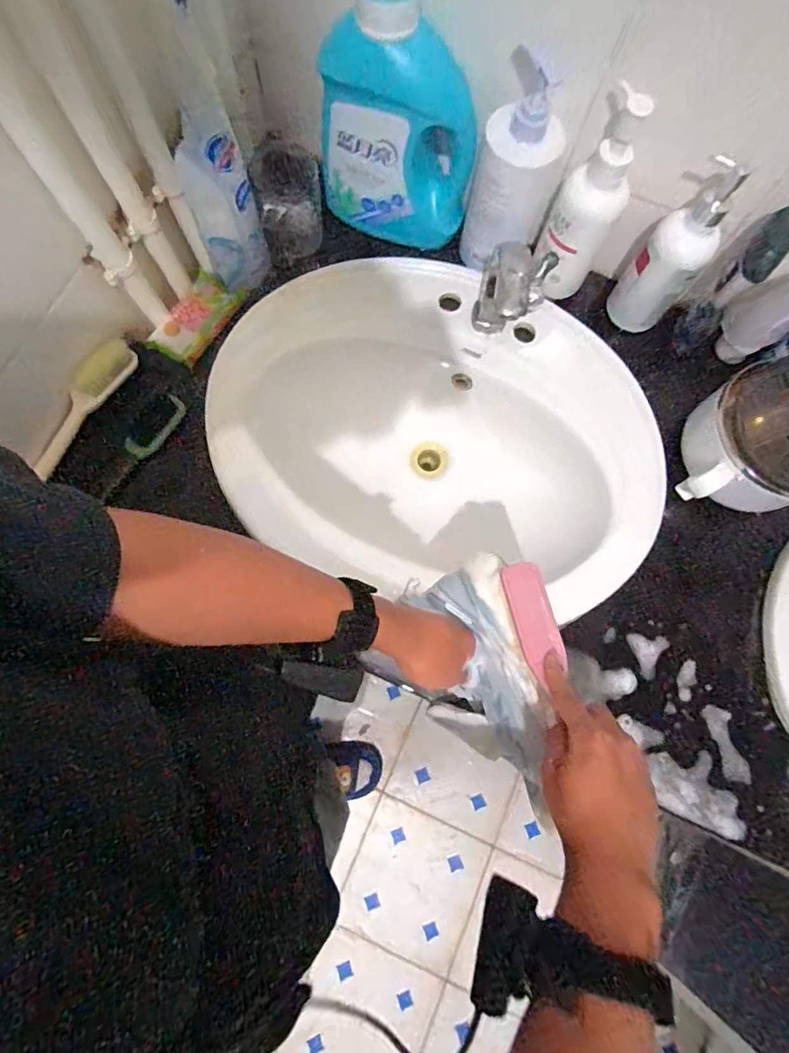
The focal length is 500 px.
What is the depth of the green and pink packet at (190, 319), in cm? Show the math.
Opposite edges: (224, 287), (168, 355)
Actual size ≈ 10.7 cm
Apparent size = √((224 - 168)² + (355 - 287)²) = 88 px
Distance from the camera = focal length × actual size / apparent size = 500 × 10.7 / 88 = 60.8 cm
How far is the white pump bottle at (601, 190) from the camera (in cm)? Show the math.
Opposite edges: (647, 94), (543, 296)
Actual size ≈ 24.7 cm
Apparent size = √((647 - 543)² + (296 - 94)²) = 227 px
Distance from the camera = focal length × actual size / apparent size = 500 × 24.7 / 227 = 54.4 cm
